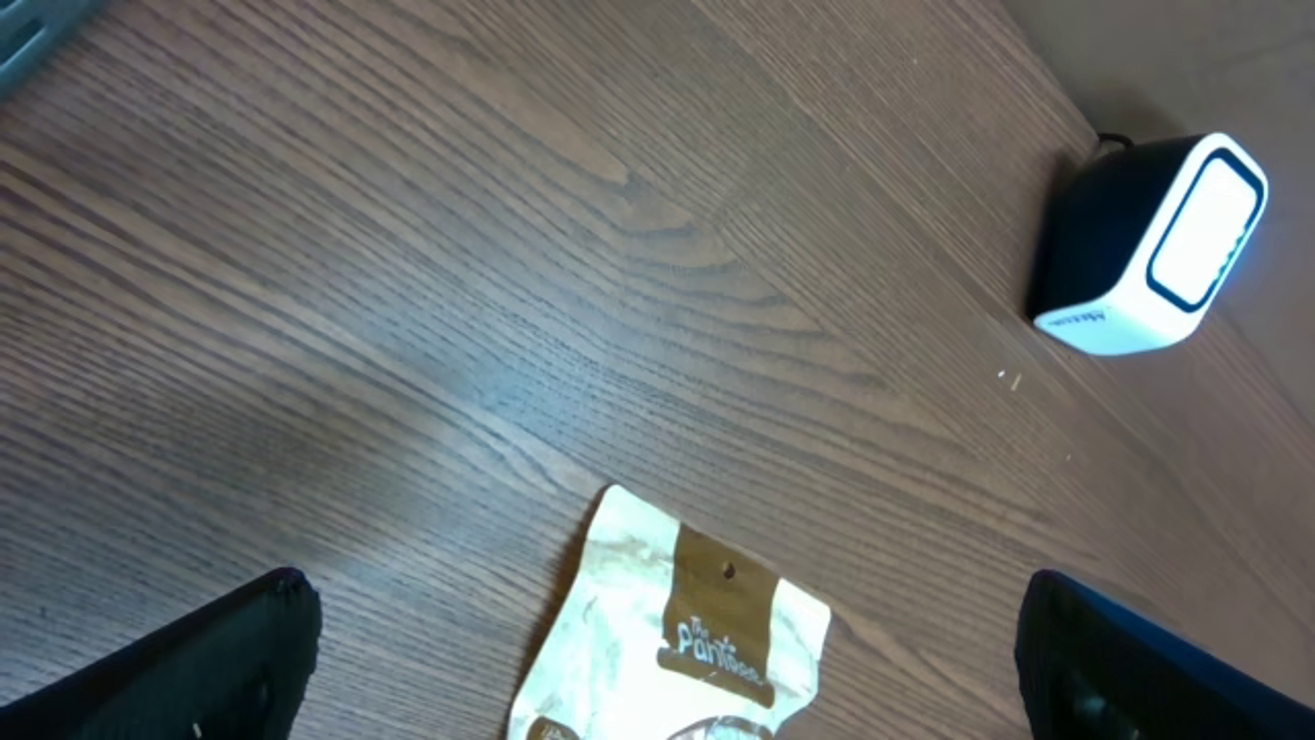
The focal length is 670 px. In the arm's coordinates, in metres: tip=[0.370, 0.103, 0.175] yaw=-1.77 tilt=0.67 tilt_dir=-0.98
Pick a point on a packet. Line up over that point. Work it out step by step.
Packet: pixel (679, 658)
Going straight down, the gripper lands at: (426, 457)
Gap right in the picture ≈ 0.106 m
Gap up in the picture ≈ -0.094 m
Picture right, in the arm's axes = (cos(yaw), sin(yaw)) = (cos(-1.77), sin(-1.77)) = (-0.198, -0.980)
Picture up, in the arm's axes = (-sin(yaw), cos(yaw)) = (0.980, -0.198)
Move = gap right × picture right + gap up × picture up = 0.106 × (-0.198, -0.980) + (-0.094) × (0.980, -0.198) = (-0.113, -0.085) m
New position = tip + move = (0.370, 0.103) + (-0.113, -0.085) = (0.257, 0.018) m
Length of the move = √((-0.113)² + (-0.085)²) = 0.141 m
Lined up before the move (within 0.02 m)? 0.141 ≥ 0.02, so no
